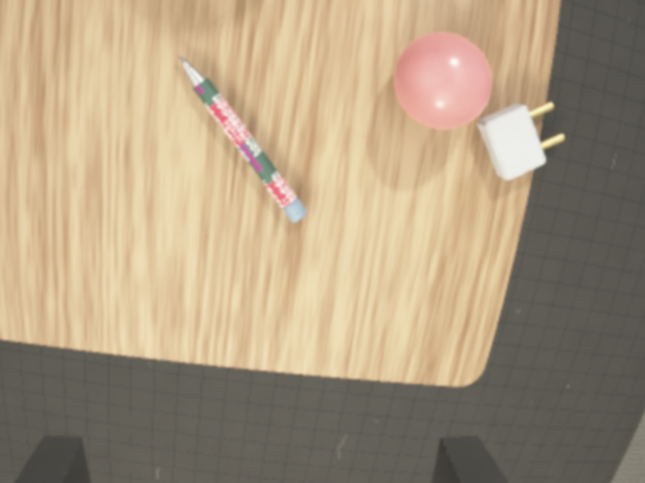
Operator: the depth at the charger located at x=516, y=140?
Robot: 30.4 cm.
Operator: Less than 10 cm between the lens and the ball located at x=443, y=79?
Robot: No.
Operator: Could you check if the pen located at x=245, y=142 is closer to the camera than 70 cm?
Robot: Yes.
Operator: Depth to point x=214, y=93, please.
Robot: 29.2 cm.
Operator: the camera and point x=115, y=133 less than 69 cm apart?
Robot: Yes.
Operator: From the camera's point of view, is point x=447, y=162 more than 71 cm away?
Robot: No.
